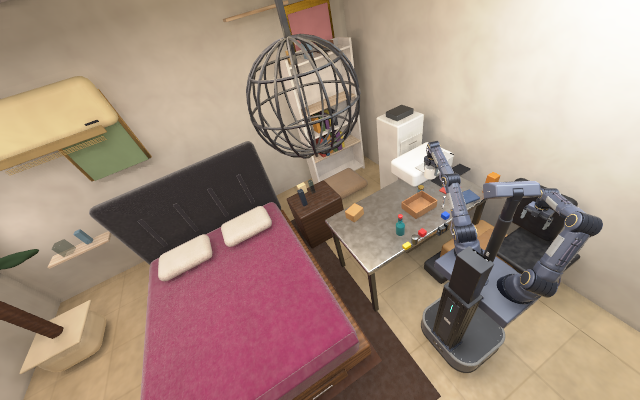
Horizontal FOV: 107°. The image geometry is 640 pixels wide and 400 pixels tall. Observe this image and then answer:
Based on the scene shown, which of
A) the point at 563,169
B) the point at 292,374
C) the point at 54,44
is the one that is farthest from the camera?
the point at 54,44

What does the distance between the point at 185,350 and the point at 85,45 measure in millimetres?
2831

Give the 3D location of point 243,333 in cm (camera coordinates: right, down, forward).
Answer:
(-60.7, 106.0, 190.8)

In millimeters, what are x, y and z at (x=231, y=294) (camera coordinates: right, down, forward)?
(-807, 862, 2193)

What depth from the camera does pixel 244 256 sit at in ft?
8.179

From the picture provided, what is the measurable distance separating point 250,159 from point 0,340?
318.2cm

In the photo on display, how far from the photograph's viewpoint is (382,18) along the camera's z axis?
8.462 ft

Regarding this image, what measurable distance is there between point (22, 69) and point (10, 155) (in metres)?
0.770

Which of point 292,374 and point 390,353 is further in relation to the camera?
point 390,353

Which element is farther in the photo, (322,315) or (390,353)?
(390,353)

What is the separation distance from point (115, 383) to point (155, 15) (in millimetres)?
3594

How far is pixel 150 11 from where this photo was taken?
7.454 feet

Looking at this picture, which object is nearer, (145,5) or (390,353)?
(390,353)

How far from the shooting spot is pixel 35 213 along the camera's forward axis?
2.659 meters

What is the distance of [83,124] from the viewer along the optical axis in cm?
230.0

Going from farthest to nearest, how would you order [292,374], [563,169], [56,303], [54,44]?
[56,303]
[54,44]
[563,169]
[292,374]

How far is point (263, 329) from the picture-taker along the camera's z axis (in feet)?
6.226

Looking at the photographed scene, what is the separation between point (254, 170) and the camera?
2840mm

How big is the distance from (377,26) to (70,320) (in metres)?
4.634

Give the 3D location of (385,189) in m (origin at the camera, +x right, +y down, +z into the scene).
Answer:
(0.663, -0.106, 2.432)

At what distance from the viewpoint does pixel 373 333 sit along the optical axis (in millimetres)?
2190

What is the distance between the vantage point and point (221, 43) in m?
2.646

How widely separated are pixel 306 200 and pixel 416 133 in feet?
4.562
